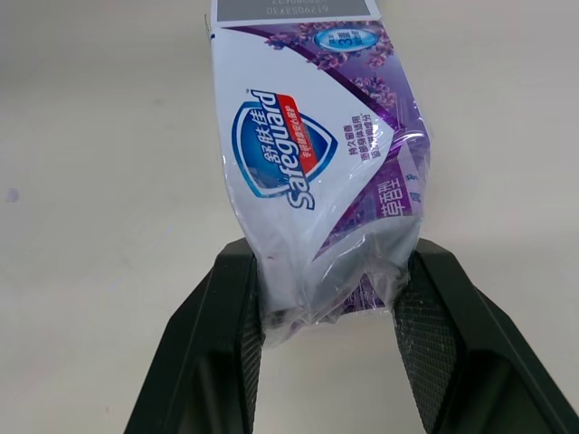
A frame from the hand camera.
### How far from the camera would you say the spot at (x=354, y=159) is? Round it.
About 9 cm

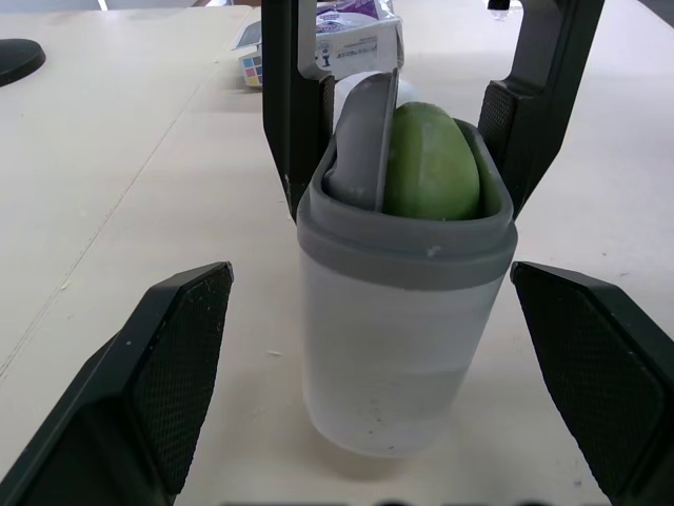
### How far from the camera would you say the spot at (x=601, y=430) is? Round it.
About 7 cm

